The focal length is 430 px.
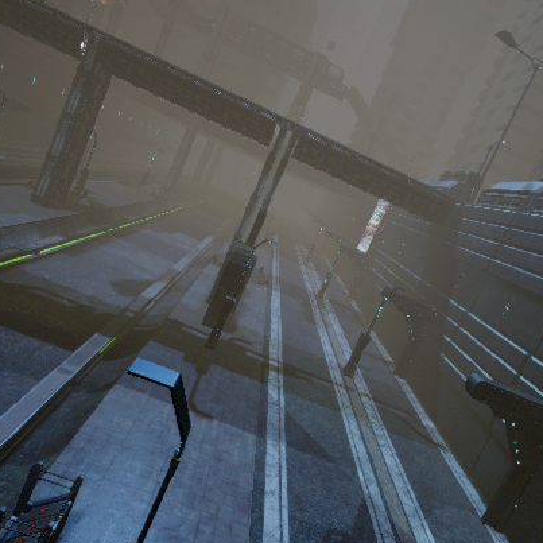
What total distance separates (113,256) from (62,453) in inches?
813

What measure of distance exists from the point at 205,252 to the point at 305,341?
62.7 feet

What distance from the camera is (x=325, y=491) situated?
13844 mm

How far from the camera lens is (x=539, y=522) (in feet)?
46.9

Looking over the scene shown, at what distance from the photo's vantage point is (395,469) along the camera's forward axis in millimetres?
16671

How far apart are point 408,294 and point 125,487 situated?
24938 millimetres

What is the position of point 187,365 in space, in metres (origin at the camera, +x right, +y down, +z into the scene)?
(-3.25, 3.72, 17.90)

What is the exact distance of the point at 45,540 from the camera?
805 cm

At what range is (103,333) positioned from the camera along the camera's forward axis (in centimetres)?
1845

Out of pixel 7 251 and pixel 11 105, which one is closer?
pixel 7 251

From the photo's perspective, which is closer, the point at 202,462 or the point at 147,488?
the point at 147,488

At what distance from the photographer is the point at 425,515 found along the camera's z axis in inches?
577

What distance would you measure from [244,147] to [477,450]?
174 feet

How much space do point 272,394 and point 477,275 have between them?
13.7 meters

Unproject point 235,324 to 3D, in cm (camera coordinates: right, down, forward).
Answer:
(-190, 284, 2444)

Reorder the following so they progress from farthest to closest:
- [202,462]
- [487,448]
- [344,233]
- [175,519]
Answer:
[344,233] > [487,448] > [202,462] > [175,519]

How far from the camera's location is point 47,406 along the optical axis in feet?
46.1

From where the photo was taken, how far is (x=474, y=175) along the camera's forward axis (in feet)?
120

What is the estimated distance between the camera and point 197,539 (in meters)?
10.5

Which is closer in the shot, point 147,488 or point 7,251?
point 147,488

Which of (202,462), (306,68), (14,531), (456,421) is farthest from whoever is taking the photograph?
(306,68)

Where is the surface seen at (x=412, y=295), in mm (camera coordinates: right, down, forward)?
(10414, 1701, 30758)

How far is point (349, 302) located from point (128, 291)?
23766 mm
